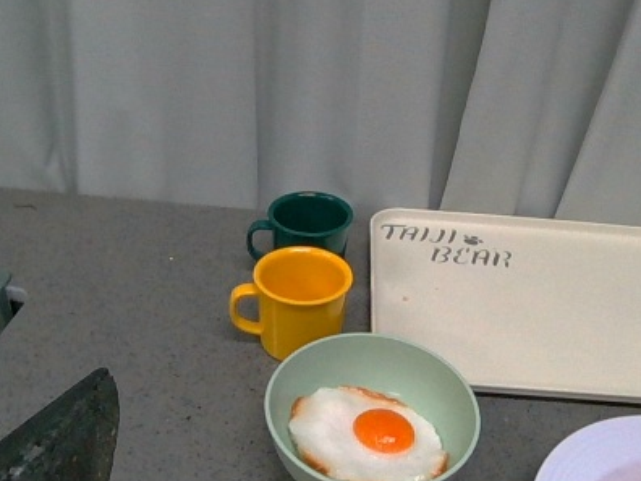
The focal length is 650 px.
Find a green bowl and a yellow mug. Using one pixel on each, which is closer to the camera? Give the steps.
Green bowl: at (376, 361), depth: about 46.6 cm
Yellow mug: at (300, 285), depth: about 54.0 cm
Comparison: 46.6 < 54.0
Answer: green bowl
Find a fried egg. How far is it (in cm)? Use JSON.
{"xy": [361, 436], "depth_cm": 42.5}
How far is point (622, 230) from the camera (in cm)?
71.1
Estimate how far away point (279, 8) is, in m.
0.627
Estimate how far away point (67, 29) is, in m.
0.653
